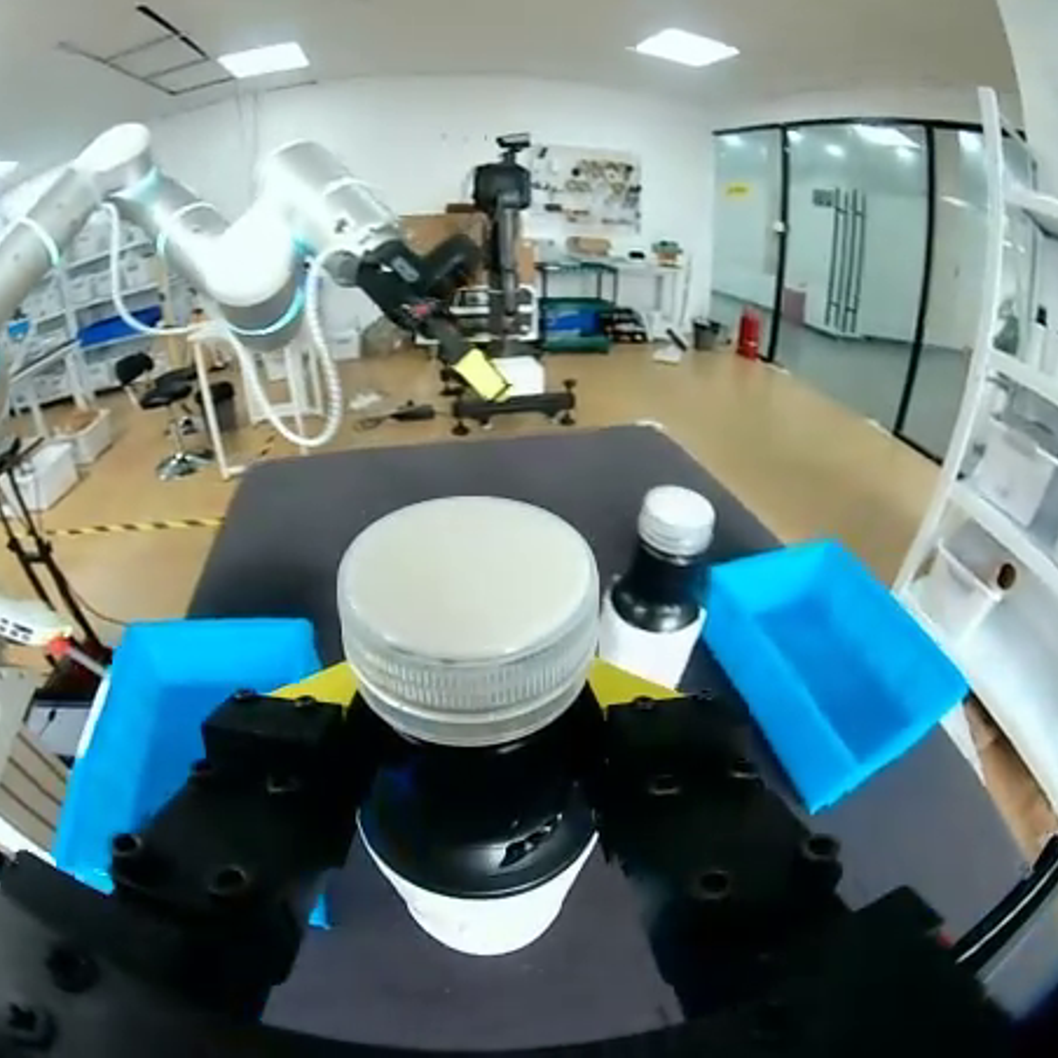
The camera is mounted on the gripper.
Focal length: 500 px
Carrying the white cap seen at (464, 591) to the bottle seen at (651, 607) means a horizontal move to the right in the frame.
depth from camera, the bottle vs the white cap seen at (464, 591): farther
